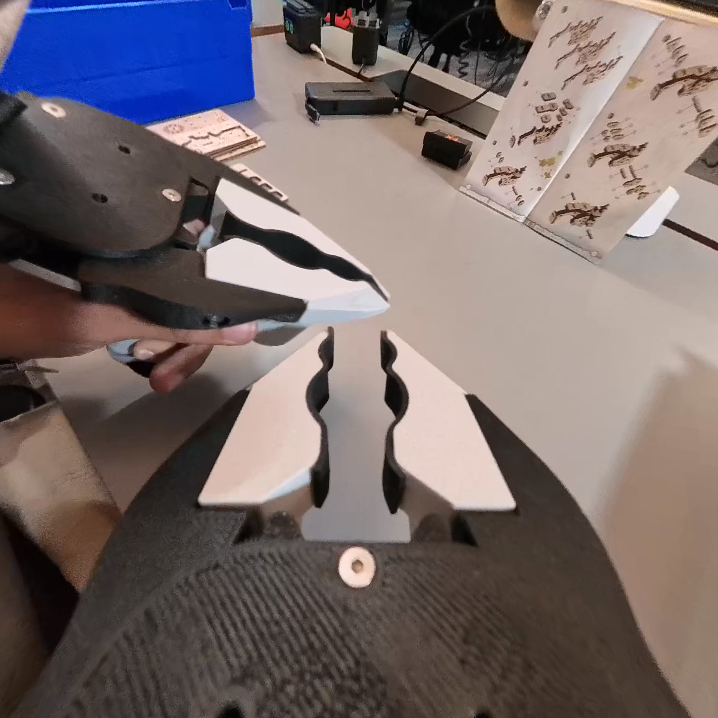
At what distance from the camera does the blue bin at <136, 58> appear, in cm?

approx. 34.3cm

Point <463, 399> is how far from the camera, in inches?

approx. 3.6in

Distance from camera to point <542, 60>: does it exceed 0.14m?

yes

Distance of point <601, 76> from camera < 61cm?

yes

